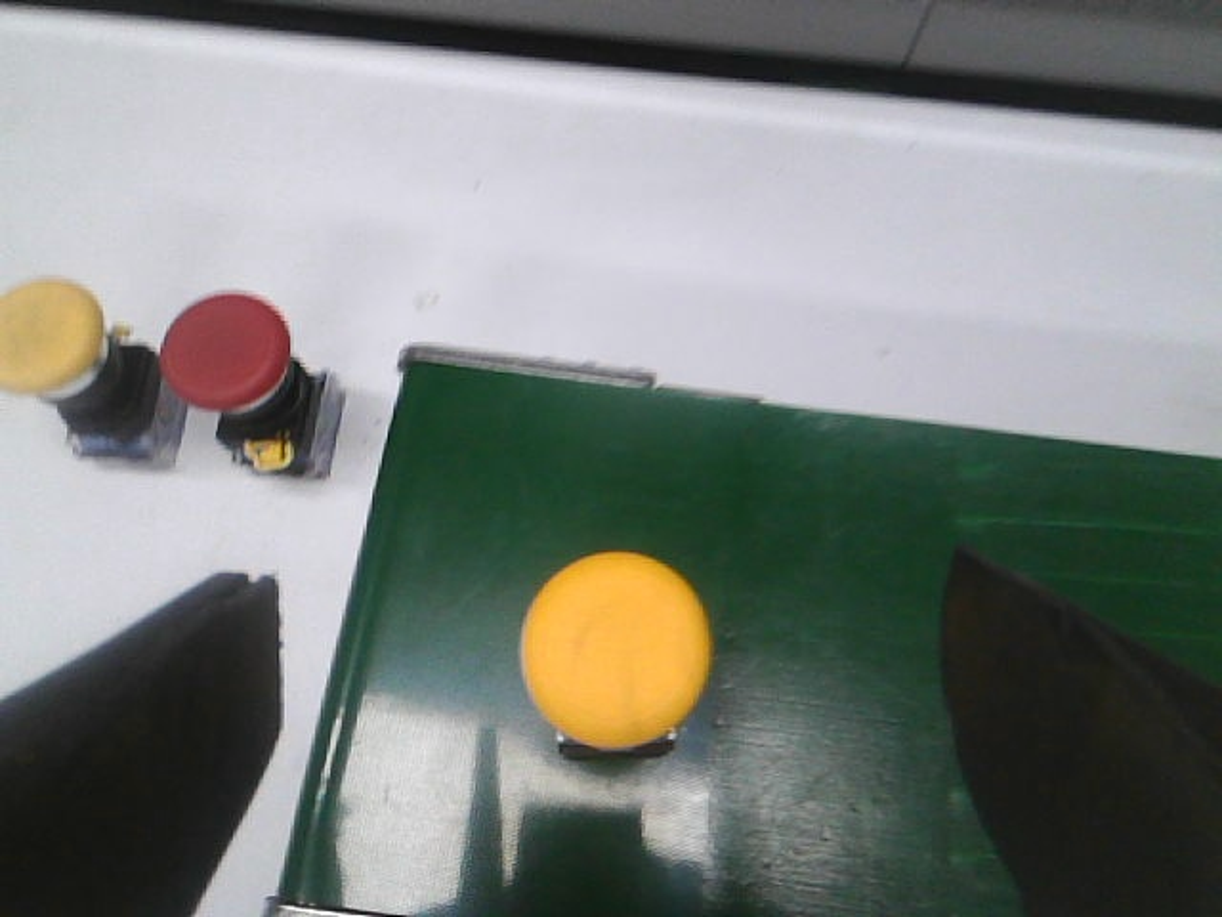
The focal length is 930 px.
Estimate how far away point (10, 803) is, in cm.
6.1
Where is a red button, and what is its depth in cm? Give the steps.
Location: (226, 344)
Opposite edges: (161, 351), (289, 351)
Size in pixels = 289 - 161 = 128 px
Real size ≈ 3.7 cm
Depth = focal length × real size / size in pixels = 930 × 3.7 / 128 = 26.9 cm
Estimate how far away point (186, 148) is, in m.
0.398
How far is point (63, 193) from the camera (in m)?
0.390
